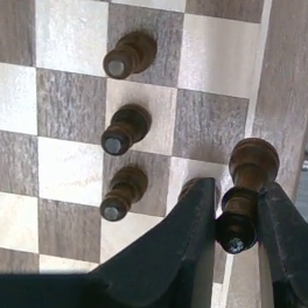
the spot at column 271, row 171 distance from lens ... 164 mm
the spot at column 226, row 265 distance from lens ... 236 mm
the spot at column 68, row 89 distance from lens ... 220 mm
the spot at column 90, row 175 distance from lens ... 234 mm
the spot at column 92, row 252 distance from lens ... 250 mm
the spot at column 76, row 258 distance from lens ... 254 mm
